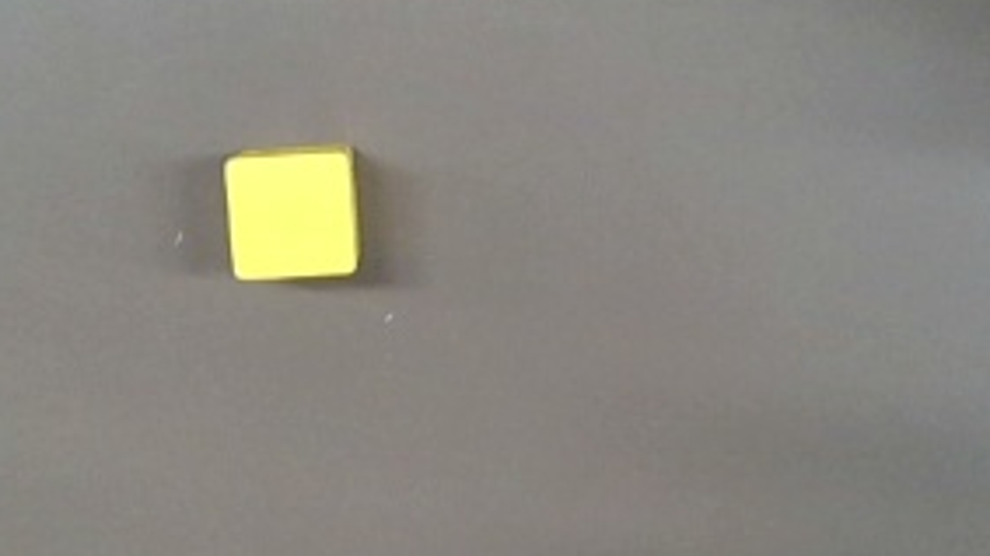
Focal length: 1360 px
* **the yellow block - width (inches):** 2.0
